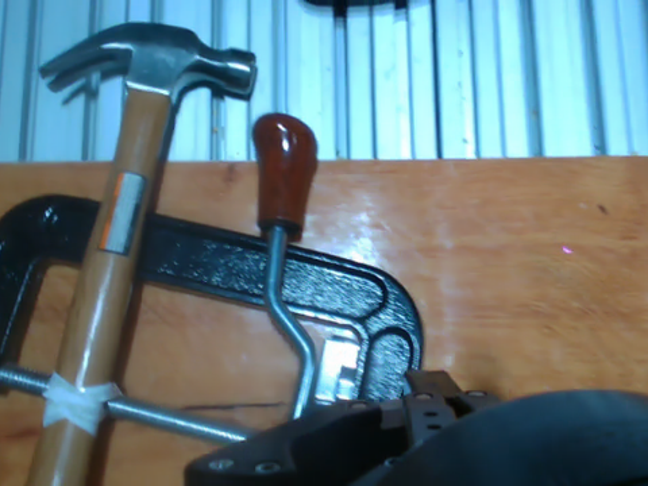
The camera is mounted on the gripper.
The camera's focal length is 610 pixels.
### How far into the scene is the point at 417,267, counting from the camera in m? Round it. Return JSON.
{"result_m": 0.42}

### the depth at the point at 139,31 in m? Round it. Return JSON.
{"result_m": 0.41}

### Are the camera and the point at 637,142 separated by more than 0.6 m? Return JSON.
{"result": false}

### How far is the point at 551,246 from me, looking through this camera in m? Round it. Return JSON.
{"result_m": 0.42}

### how far away is the point at 585,111 from the camera in this shot
Use m. Round it. Return JSON.
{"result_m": 0.44}

### Tell me the distance from the viewpoint to the point at 286,73. Use m. Round it. Return JSON.
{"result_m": 0.45}

### What distance separates the point at 286,73 from the point at 637,142 in m? Round it. Return JSON.
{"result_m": 0.26}

### depth of the point at 91,285
Use m. Round it. Return JSON.
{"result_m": 0.37}

